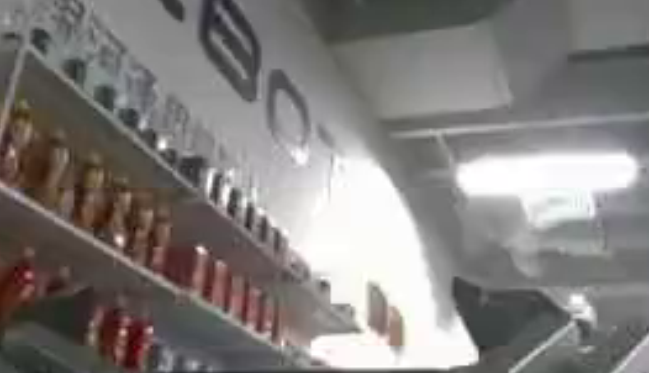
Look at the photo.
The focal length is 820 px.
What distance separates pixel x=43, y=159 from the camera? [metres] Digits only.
1.94
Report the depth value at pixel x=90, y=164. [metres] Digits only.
2.11
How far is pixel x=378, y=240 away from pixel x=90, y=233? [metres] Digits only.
3.73
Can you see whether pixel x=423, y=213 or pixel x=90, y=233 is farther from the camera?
pixel x=423, y=213
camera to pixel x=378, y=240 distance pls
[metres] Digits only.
5.68
